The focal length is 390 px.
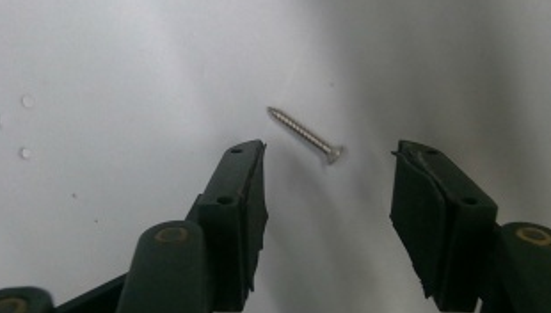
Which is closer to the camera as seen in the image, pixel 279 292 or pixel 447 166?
pixel 447 166

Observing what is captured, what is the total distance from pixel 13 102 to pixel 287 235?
3.45 inches

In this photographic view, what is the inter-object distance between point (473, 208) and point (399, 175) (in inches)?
1.03

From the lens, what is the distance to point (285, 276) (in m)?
0.122

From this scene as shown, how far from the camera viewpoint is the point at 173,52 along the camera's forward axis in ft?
0.364

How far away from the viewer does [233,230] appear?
72 millimetres

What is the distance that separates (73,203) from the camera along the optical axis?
0.119 meters

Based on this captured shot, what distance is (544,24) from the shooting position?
10.8cm

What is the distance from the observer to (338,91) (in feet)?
0.368

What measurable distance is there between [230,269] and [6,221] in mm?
86

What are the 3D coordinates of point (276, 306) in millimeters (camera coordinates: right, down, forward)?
(0, 48, 123)

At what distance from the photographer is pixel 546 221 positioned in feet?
0.386

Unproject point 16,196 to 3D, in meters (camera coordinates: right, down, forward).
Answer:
(-0.077, 0.012, 0.119)

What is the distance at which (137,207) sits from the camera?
119mm

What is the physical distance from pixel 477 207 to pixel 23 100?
0.394 feet

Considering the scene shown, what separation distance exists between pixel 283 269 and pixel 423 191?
0.191 feet

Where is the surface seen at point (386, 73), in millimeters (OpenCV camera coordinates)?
(32, -24, 111)

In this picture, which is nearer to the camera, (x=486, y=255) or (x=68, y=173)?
(x=486, y=255)

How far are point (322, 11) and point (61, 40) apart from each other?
73 mm

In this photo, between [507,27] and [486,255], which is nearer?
[486,255]

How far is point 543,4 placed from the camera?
10.7 cm
